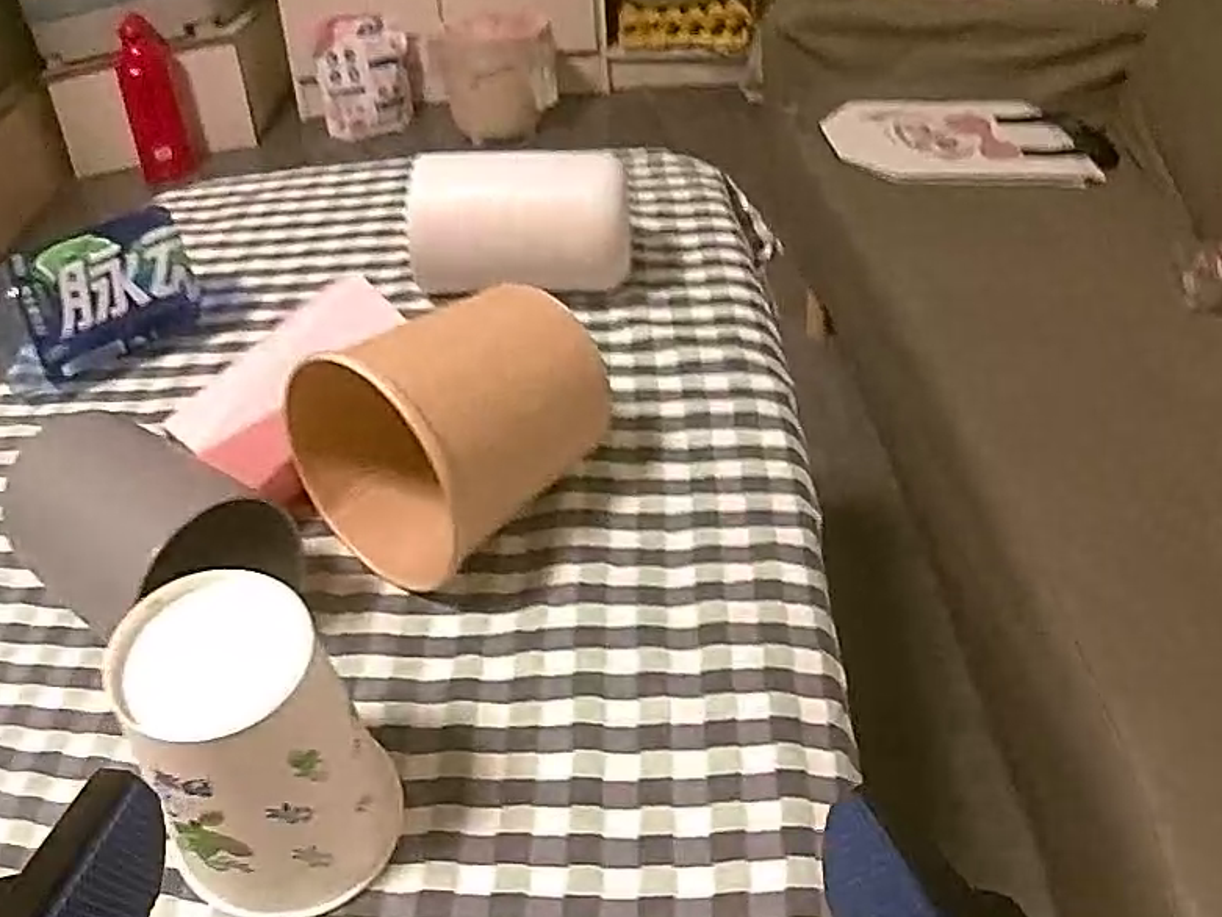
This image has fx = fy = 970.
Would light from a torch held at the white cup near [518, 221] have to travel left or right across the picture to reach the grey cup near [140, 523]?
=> Left.
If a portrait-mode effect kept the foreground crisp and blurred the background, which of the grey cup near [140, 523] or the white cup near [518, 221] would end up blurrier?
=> The white cup.
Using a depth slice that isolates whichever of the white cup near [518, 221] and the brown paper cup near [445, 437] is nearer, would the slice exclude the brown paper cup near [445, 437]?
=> No.
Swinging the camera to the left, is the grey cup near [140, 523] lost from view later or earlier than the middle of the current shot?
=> Later.
